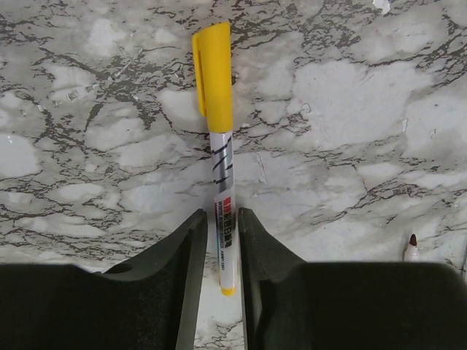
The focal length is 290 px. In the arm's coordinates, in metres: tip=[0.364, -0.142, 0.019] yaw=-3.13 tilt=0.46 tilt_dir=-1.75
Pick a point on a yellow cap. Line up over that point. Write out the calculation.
Yellow cap: pixel (211, 43)
Where the gripper would land: (222, 214)
Offset right in the image ≈ -0.003 m
Offset up in the image ≈ 0.081 m
Image right, in the arm's axes = (cos(yaw), sin(yaw)) = (cos(-3.13), sin(-3.13)) = (-1.000, -0.012)
Image up, in the arm's axes = (-sin(yaw), cos(yaw)) = (0.012, -1.000)
Move = offset right × image right + offset up × image up = -0.003 × (-1.000, -0.012) + 0.081 × (0.012, -1.000) = (0.004, -0.081) m
Goal = tip + move = (0.364, -0.142) + (0.004, -0.081) = (0.368, -0.223) m
Distance to move = √(0.004² + (-0.081)²) = 0.081 m
Lined up before moving (within 0.02 m)? 0.081 ≥ 0.02, so no
